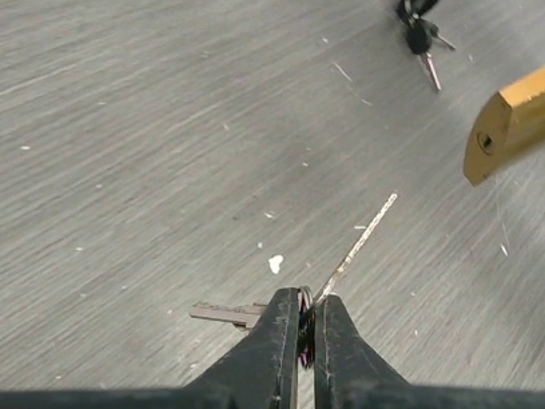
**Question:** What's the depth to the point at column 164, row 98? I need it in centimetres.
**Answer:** I'd estimate 29.1 cm.

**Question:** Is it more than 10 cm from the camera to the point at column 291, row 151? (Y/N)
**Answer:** Y

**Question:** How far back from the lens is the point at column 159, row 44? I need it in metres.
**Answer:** 0.304 m, roughly.

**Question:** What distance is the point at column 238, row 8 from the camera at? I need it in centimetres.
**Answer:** It's 34.1 cm away.

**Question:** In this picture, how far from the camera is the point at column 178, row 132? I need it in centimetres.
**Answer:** It's 28.6 cm away.

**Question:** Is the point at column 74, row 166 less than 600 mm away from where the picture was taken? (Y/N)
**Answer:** Y

